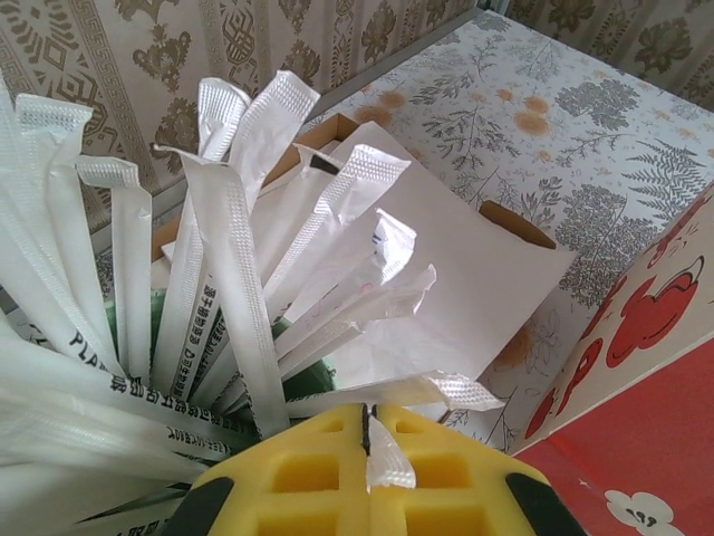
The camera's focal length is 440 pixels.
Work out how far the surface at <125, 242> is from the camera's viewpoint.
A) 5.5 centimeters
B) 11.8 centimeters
B

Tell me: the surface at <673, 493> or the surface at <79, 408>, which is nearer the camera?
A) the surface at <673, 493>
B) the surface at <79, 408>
B

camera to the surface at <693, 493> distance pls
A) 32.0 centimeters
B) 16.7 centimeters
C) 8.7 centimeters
B

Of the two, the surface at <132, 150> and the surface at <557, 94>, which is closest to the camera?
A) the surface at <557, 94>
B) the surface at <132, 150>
B

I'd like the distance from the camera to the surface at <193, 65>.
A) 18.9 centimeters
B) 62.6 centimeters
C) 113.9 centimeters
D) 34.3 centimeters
D

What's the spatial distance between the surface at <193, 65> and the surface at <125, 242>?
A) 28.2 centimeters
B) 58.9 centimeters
A

